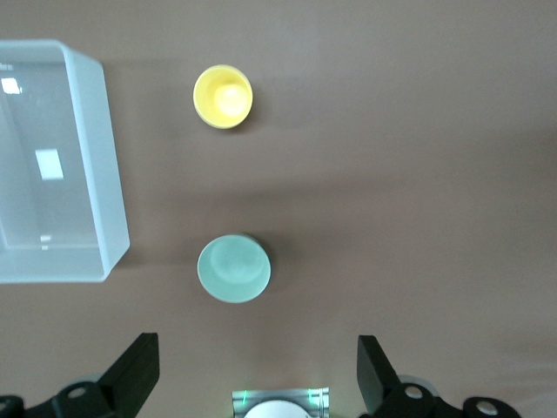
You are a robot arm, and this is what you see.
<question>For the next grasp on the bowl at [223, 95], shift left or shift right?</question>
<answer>left</answer>
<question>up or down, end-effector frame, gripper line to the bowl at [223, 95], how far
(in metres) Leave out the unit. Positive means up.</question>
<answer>0.210</answer>
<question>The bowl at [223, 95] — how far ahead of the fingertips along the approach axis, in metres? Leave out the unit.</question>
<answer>0.371</answer>
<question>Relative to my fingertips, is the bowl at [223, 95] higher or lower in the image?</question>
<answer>higher</answer>
